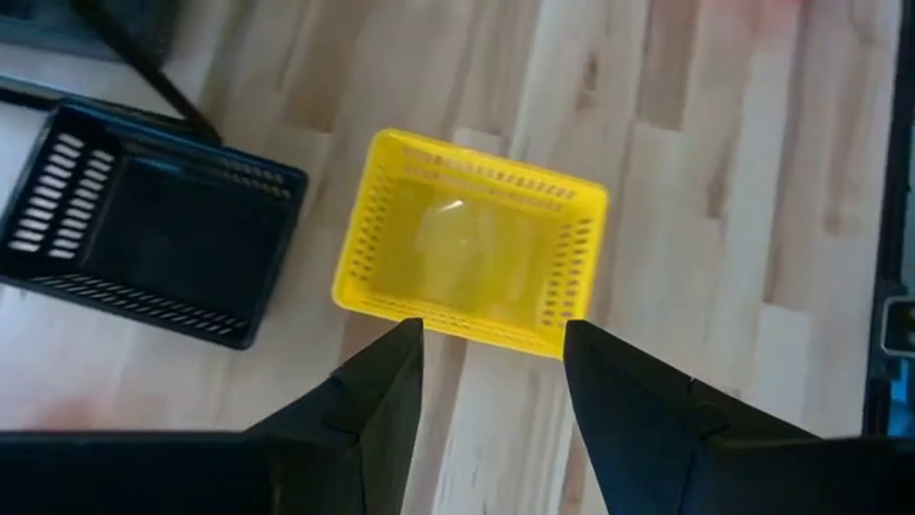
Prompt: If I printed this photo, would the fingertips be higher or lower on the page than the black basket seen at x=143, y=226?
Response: The fingertips are lower in the photo.

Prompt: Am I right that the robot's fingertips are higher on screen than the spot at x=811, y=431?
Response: Yes.

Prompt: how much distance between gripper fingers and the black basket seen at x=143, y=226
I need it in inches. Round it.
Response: The fingertips are 12 in from the black basket seen at x=143, y=226.

